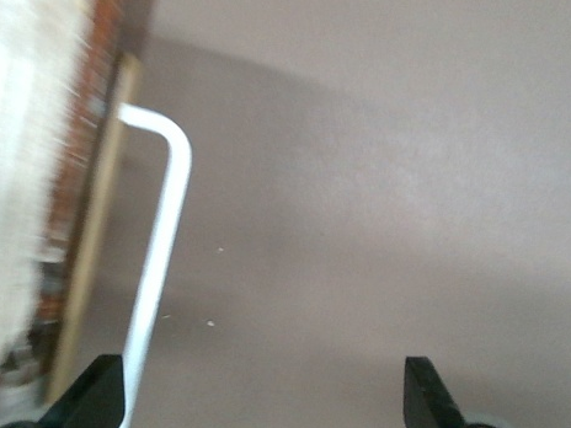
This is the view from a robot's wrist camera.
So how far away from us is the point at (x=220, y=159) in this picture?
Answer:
~0.342 meters
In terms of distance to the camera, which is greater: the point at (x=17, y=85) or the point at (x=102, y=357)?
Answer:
the point at (x=17, y=85)
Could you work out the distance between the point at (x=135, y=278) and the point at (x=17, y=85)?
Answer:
~0.152 meters
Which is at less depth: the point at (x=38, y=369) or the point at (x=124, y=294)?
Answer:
the point at (x=38, y=369)
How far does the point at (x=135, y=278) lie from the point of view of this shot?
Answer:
~0.342 meters
